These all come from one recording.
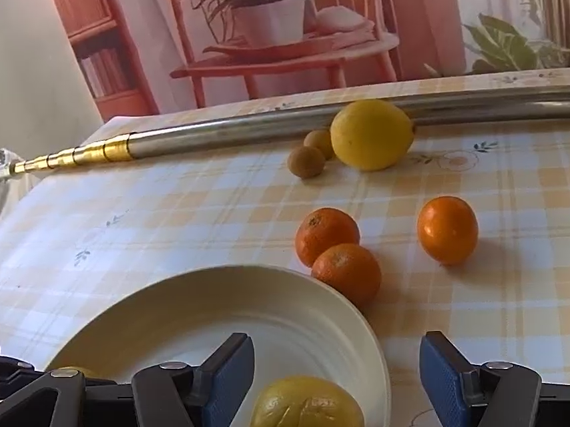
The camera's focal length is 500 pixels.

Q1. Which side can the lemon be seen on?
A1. Right

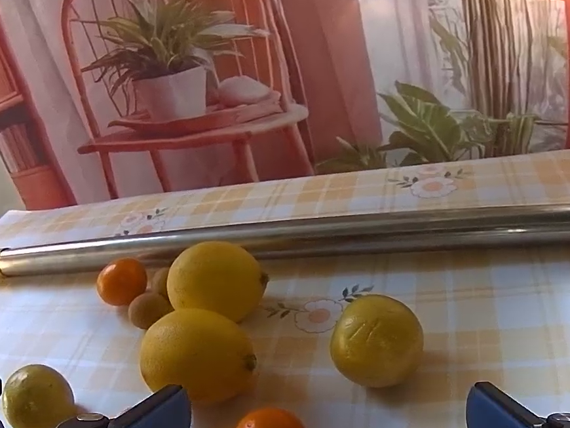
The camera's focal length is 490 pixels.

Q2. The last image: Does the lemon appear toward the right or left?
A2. Right

